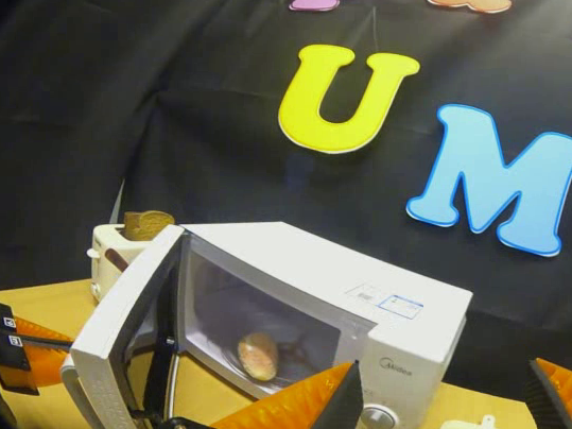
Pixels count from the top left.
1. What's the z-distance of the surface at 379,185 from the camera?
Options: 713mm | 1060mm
713mm
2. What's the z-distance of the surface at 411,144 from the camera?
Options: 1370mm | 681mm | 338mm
681mm
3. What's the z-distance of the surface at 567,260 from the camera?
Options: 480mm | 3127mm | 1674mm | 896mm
480mm
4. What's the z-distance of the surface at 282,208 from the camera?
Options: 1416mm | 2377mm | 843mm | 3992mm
843mm
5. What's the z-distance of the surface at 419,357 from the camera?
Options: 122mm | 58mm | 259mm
259mm
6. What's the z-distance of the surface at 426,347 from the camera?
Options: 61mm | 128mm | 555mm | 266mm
266mm
